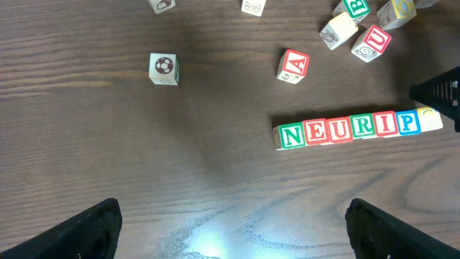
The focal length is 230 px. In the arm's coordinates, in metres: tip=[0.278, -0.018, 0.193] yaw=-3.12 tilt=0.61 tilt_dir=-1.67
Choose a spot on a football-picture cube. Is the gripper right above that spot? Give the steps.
Football-picture cube: at (164, 68)
Where the gripper would land: (218, 180)
Offset right in the picture: about -0.065 m
Offset up in the picture: about 0.130 m
Picture right, in the arm's axes = (cos(yaw), sin(yaw)) = (cos(-3.12), sin(-3.12)) = (-1.000, -0.022)
Picture up, in the arm's axes = (-sin(yaw), cos(yaw)) = (0.022, -1.000)
Move = offset right * picture right + offset up * picture up = -0.065 * (-1.000, -0.022) + 0.130 * (0.022, -1.000) = (0.068, -0.129) m
Goal = tip + move = (0.278, -0.018) + (0.068, -0.129) = (0.346, -0.147) m
Distance to move = sqrt(0.068^2 + (-0.129)^2) = 0.146 m
Lined up (within 0.02 m)? 0.146 >= 0.02, so no
